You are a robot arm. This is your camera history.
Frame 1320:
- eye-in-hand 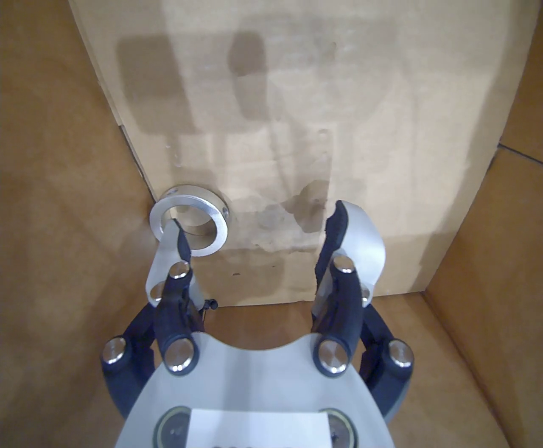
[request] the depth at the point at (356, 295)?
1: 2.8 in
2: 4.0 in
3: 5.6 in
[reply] 1
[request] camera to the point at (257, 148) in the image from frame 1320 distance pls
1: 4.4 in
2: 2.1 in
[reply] 1
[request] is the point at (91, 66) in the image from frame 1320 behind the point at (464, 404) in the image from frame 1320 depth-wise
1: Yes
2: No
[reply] 2
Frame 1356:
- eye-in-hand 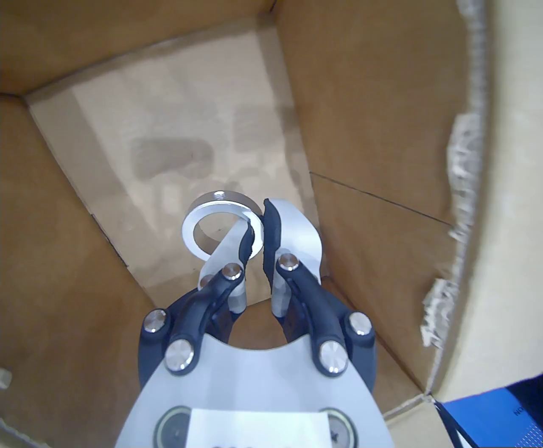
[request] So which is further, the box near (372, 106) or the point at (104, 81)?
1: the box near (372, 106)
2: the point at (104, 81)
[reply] 2
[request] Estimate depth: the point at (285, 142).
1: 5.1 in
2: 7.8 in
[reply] 2
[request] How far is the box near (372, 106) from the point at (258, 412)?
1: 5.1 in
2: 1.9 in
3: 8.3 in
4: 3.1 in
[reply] 1
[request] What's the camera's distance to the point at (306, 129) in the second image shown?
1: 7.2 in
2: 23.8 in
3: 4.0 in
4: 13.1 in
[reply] 1
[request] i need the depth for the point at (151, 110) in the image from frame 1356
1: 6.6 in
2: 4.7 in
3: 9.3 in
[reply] 1
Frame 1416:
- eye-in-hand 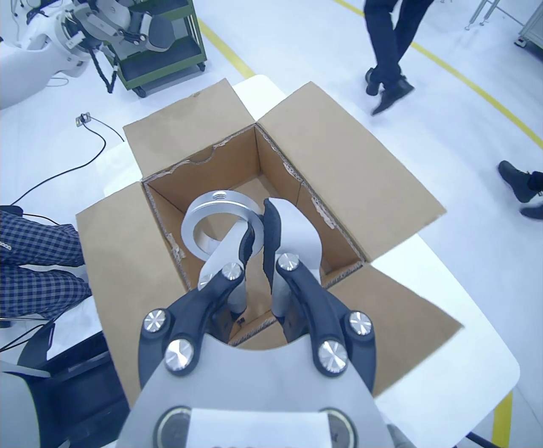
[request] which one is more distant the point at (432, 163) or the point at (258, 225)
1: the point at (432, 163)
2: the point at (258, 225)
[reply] 1
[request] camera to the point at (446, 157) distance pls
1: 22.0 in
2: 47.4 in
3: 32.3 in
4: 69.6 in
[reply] 2
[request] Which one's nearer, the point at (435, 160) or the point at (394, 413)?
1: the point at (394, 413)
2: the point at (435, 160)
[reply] 1
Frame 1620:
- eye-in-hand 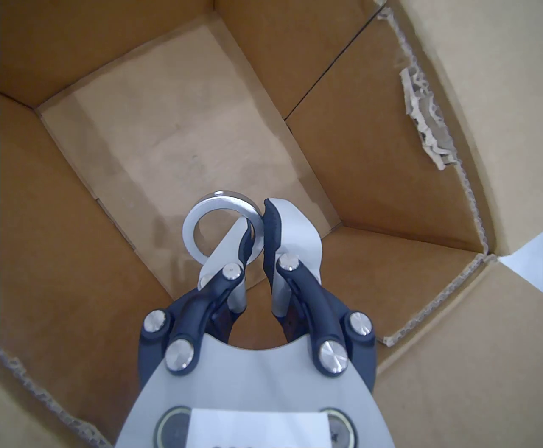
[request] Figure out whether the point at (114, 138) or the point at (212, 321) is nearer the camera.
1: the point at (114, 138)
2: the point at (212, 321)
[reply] 2
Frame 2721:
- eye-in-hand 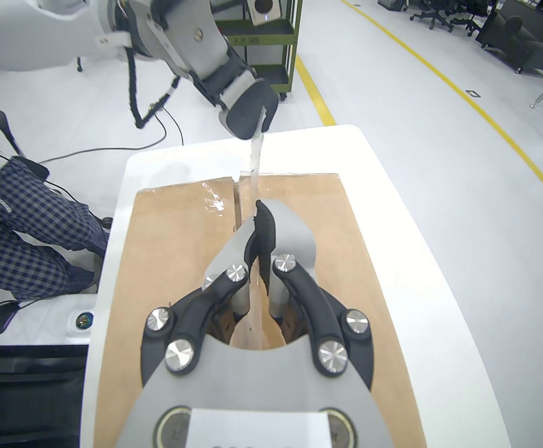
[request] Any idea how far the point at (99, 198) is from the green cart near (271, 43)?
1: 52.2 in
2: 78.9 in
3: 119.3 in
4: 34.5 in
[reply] 1
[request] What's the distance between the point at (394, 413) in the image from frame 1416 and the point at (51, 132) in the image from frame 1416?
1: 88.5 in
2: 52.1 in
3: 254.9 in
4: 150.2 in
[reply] 1
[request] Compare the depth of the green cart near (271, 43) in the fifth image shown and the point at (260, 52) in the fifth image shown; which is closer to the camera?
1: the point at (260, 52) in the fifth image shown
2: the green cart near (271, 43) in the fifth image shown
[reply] 2
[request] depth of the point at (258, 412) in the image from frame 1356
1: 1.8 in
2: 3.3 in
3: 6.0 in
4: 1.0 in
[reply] 1
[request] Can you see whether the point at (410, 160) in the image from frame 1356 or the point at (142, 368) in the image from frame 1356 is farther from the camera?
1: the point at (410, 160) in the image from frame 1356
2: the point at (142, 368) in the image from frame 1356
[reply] 1
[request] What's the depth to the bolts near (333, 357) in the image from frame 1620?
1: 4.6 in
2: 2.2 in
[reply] 2
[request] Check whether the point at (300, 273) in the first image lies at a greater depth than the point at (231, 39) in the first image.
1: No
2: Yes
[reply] 2
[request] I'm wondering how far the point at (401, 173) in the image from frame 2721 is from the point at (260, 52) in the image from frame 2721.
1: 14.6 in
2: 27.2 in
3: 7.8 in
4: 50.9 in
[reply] 4
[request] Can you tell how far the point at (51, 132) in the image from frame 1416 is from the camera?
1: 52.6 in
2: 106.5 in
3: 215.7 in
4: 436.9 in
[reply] 1
